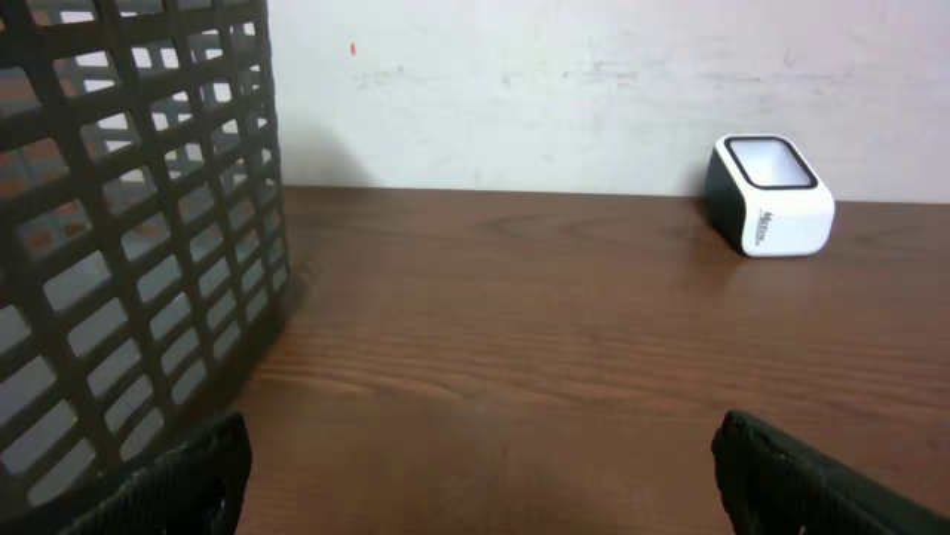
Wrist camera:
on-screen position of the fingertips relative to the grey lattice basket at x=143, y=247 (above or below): below
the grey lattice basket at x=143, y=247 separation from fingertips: 0.202 m
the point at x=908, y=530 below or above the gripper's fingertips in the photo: below
